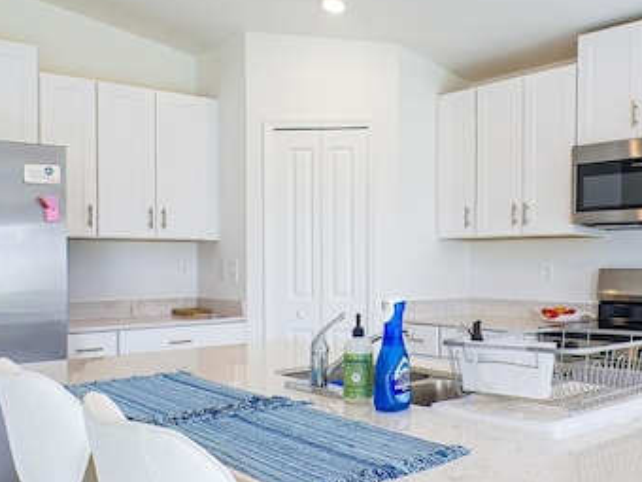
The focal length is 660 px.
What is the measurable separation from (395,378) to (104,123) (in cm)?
303

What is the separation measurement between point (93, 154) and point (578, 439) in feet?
11.0

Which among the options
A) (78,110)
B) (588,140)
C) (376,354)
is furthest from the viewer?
(78,110)

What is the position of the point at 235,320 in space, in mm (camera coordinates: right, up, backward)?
(-495, -471, -4014)

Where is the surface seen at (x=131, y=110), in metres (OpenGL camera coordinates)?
(-1.09, 0.76, -4.08)

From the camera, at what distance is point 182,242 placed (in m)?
4.58

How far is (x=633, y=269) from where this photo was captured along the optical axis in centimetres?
331

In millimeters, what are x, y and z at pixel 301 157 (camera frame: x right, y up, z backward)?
(-106, 493, -4017)

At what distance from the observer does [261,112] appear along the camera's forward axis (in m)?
4.03

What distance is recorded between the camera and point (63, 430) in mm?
1526

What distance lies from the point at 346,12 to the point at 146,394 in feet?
8.27

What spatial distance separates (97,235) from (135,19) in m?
1.32

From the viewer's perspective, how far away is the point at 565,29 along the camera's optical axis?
3.31 metres

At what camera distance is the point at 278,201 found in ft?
13.3

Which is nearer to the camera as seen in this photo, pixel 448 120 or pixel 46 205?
pixel 46 205

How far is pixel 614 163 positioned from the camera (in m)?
3.06

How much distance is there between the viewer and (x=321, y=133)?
13.1ft

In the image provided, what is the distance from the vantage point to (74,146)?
3895 mm

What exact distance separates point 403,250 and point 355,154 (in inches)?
24.8

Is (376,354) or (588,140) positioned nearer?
(376,354)

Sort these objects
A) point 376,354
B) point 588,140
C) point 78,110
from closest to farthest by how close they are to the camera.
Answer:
point 376,354
point 588,140
point 78,110

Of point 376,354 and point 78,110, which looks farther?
point 78,110

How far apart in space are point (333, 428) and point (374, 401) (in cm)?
19
